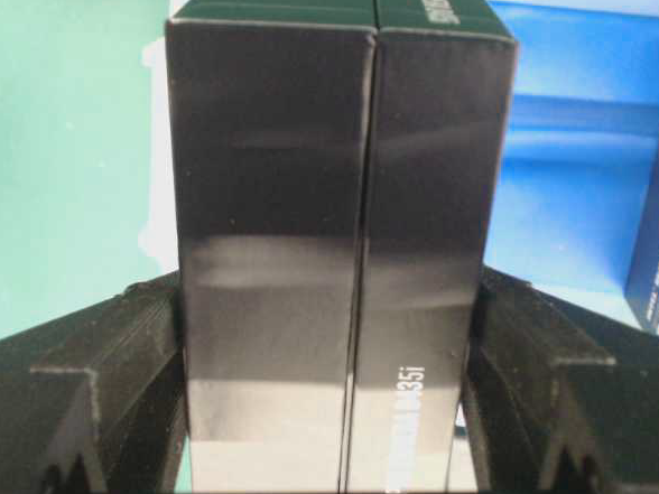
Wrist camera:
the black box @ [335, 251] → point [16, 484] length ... 5.7 centimetres
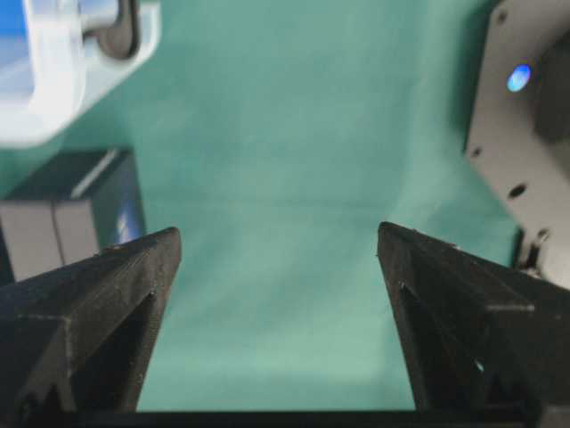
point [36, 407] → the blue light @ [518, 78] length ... 33.1 centimetres
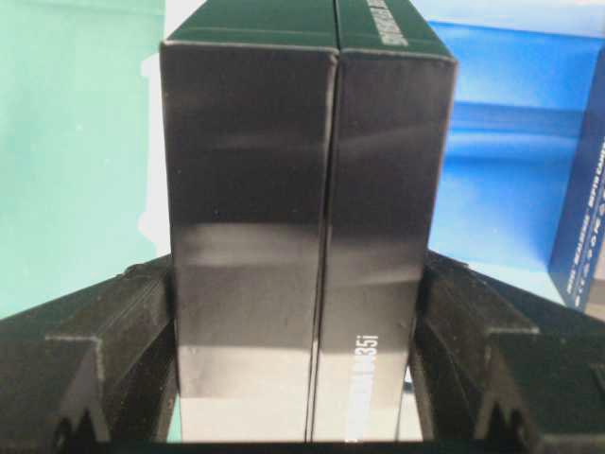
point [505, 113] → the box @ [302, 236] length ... 31.1 centimetres
